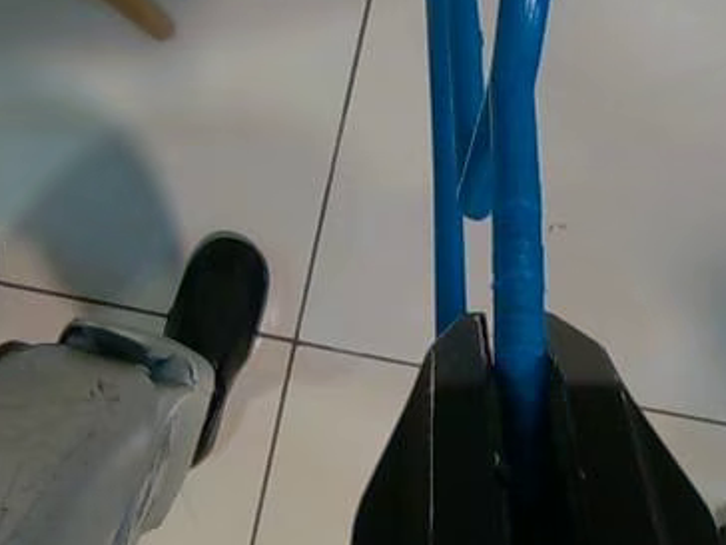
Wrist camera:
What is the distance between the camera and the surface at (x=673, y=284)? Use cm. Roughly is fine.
About 67 cm
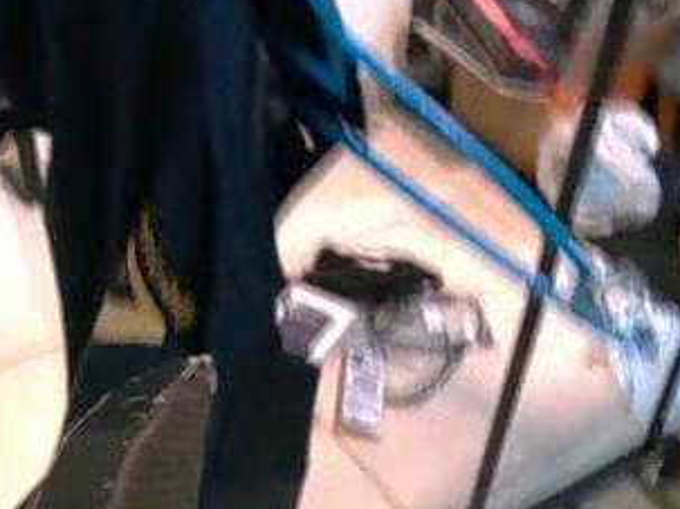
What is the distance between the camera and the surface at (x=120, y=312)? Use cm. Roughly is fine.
About 47 cm
